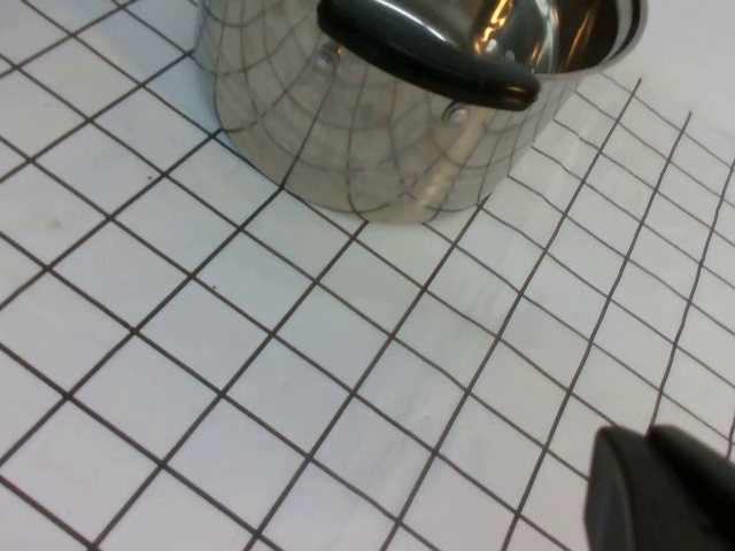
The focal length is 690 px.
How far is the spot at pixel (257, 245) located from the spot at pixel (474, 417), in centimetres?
14.1 centimetres.

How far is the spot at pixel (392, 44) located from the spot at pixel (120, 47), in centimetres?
22.6 centimetres.

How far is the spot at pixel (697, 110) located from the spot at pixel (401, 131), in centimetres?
35.9 centimetres.

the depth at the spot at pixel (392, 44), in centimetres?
23.1 centimetres.

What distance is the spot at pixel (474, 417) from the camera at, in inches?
13.8 inches.

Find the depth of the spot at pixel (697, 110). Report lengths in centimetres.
56.4 centimetres.

